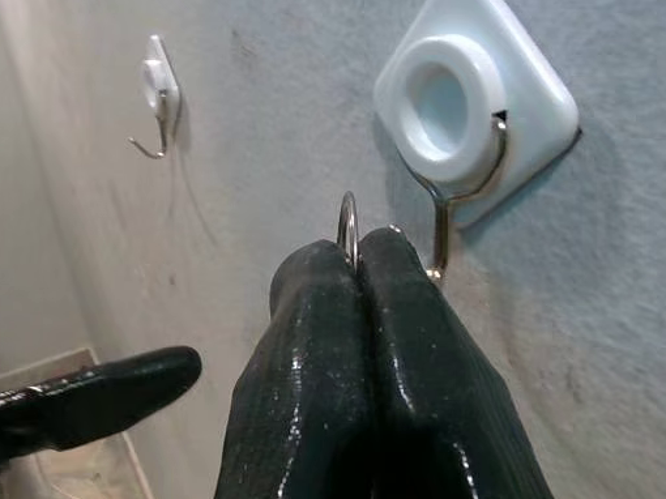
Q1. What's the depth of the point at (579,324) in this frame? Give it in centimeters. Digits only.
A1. 11.0

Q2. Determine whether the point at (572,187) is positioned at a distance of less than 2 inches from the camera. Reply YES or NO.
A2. NO

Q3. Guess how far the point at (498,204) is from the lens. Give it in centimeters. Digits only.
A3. 11.6

